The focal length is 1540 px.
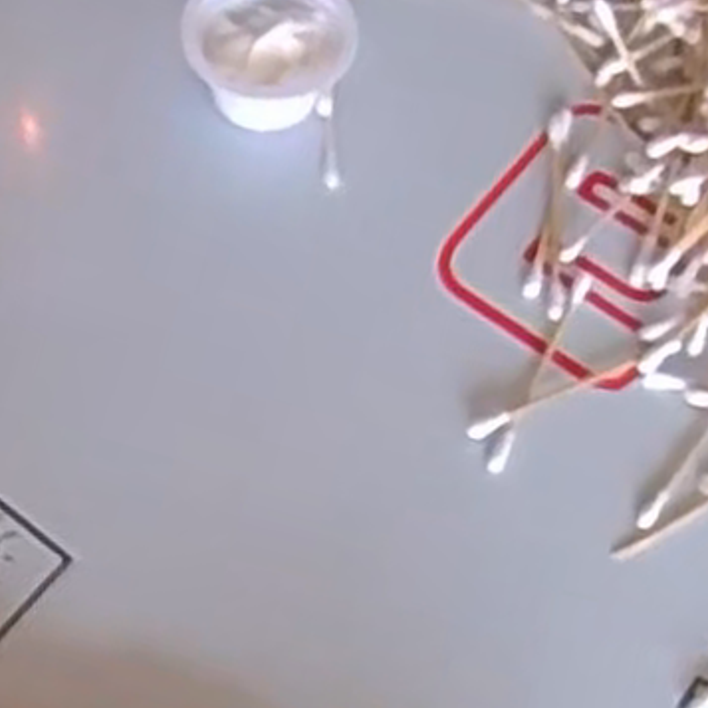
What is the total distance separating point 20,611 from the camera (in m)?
0.407

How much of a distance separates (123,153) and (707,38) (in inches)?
7.52

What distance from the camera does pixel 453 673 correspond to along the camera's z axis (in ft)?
1.357

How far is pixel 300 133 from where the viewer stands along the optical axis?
489 millimetres

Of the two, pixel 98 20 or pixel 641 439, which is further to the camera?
pixel 98 20

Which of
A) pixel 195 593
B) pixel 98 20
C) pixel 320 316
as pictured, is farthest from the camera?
pixel 98 20

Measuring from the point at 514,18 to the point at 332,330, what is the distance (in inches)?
5.35

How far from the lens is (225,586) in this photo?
1.368ft

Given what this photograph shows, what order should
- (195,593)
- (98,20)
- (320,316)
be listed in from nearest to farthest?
(195,593) → (320,316) → (98,20)

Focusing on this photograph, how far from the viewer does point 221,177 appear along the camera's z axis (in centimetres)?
48.6

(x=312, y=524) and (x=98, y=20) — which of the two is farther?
(x=98, y=20)

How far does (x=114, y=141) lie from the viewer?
1.613 feet

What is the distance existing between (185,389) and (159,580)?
60mm

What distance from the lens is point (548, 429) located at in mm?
446

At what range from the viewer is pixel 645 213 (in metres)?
0.484

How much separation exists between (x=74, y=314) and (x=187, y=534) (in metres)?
0.081

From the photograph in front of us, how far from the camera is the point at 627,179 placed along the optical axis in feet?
1.595

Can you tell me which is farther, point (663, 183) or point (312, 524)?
point (663, 183)

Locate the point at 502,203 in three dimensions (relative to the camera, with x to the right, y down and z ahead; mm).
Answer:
(46, -47, 482)

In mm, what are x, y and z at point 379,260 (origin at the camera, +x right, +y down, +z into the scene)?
(8, -29, 472)

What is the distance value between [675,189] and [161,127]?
0.162 metres

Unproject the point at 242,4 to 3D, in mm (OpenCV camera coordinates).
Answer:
(-35, -111, 484)

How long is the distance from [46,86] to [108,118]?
2.7 centimetres
